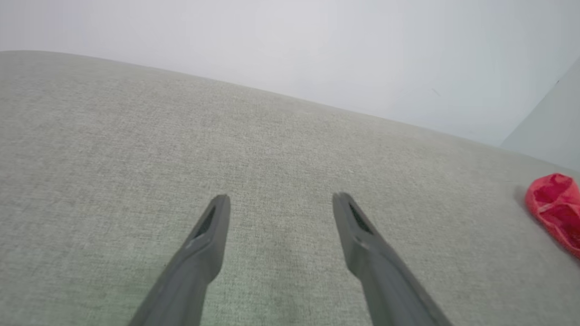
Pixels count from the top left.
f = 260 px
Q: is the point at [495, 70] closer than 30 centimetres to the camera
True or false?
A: false
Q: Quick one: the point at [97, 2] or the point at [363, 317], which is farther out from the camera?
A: point at [97, 2]
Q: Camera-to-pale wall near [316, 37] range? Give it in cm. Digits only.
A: 46.8
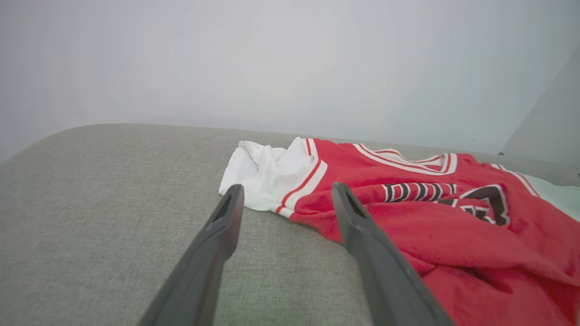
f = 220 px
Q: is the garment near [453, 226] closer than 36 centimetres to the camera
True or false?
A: true
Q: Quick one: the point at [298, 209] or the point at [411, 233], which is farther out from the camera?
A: point at [298, 209]
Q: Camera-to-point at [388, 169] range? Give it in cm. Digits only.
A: 26.6
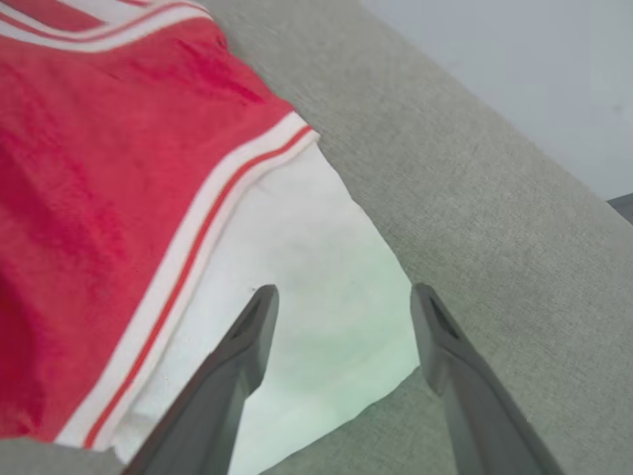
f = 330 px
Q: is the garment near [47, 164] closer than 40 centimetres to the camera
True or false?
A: true
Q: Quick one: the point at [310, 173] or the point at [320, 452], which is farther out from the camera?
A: point at [310, 173]
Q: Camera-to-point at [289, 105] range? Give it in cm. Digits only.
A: 19.0
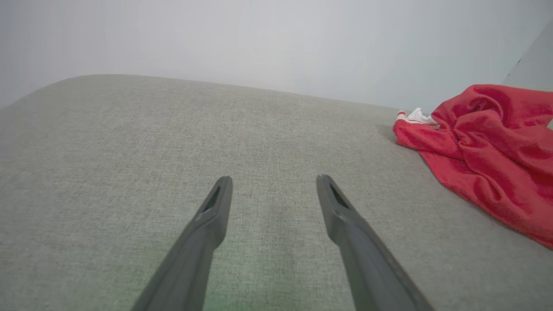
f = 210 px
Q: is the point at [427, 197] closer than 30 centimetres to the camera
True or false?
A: true
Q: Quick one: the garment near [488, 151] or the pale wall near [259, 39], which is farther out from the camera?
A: pale wall
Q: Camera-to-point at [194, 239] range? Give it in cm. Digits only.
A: 6.8
